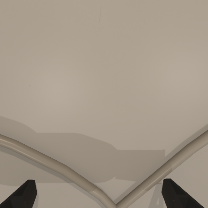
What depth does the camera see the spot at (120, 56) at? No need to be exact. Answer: Around 10 cm
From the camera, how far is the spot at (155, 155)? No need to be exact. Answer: Around 13 cm
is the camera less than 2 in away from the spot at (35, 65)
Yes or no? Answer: No
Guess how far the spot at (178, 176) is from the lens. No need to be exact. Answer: Around 13 cm
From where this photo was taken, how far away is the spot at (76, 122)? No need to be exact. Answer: Around 12 cm
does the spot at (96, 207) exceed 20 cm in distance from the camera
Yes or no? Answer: No
